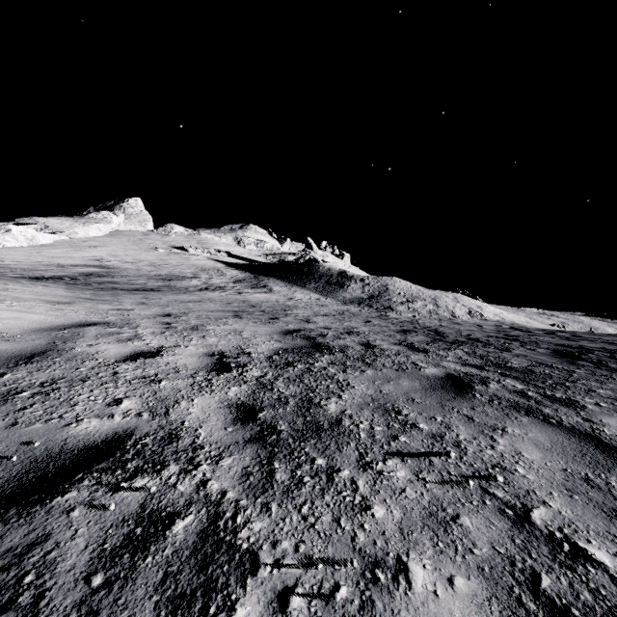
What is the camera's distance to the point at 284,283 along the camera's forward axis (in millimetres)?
26562

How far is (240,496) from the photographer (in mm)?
1774

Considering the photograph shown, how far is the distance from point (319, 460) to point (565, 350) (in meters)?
7.48

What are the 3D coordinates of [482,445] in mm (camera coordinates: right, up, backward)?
(1399, -1105, -2480)

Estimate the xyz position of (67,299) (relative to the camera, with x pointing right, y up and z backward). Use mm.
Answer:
(-5954, 227, -7637)

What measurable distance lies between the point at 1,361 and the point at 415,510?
4.28 m

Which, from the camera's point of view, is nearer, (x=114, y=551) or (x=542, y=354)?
(x=114, y=551)

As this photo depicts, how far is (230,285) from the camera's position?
931 inches

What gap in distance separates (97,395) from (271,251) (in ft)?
165

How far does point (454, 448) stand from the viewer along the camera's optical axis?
2.41m

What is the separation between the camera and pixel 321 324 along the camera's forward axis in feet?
31.1

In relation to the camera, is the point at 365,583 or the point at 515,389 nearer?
the point at 365,583

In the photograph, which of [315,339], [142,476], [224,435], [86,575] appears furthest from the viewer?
[315,339]

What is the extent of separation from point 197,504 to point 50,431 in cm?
130

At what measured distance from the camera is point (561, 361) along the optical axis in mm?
5859

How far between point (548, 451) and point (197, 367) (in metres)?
3.62

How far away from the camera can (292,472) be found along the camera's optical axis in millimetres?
2018

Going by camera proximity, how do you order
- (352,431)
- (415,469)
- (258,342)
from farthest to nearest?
(258,342)
(352,431)
(415,469)

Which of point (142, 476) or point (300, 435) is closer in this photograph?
point (142, 476)

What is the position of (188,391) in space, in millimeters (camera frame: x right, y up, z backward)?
(-1218, -846, -3131)

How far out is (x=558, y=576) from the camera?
4.55ft

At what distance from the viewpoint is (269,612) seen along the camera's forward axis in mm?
1170

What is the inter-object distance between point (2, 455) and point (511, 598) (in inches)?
110
